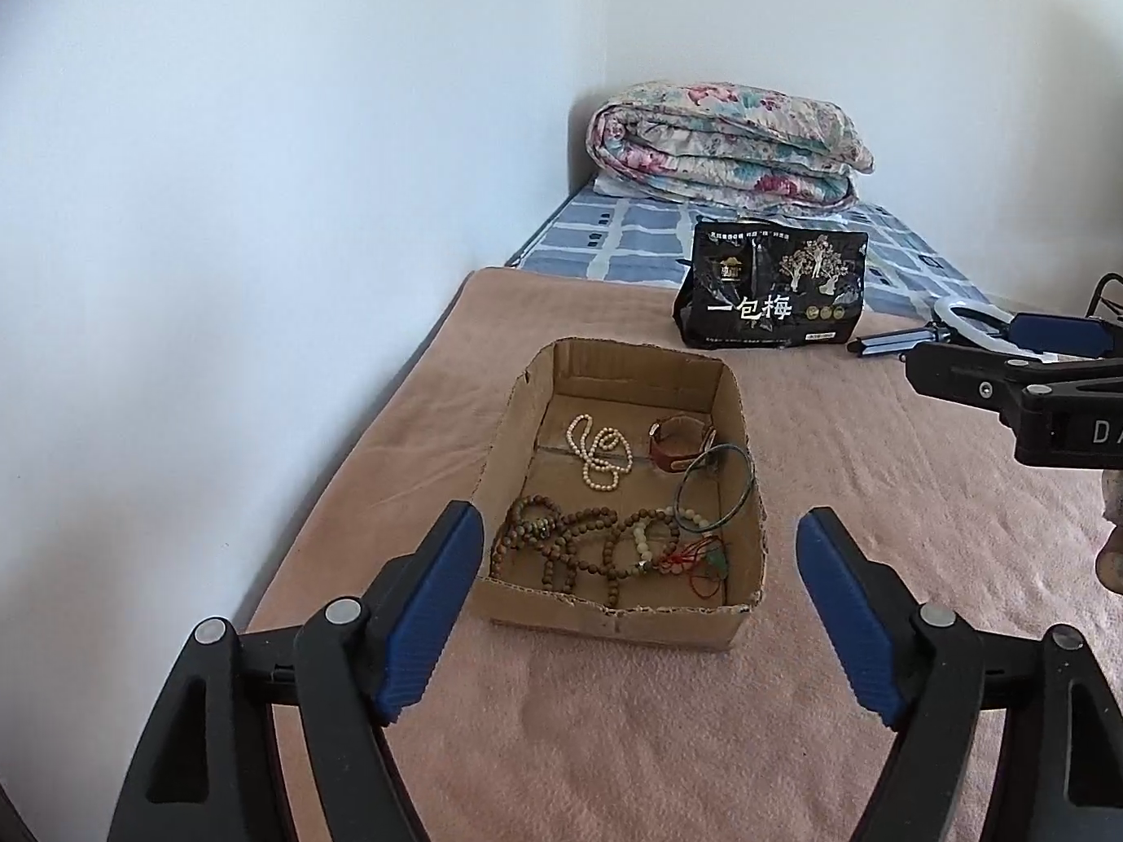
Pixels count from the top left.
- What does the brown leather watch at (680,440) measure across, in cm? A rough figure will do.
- Approximately 5 centimeters.
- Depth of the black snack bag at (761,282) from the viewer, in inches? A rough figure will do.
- The black snack bag at (761,282) sits about 22 inches away.
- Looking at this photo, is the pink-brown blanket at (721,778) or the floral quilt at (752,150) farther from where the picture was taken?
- That's the floral quilt.
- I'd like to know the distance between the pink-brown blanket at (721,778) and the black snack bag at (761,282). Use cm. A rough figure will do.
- That's roughly 50 centimeters.
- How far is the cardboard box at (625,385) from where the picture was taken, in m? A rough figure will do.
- Approximately 0.47 meters.
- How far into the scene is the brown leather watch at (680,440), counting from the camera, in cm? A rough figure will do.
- I'd say 44 centimeters.
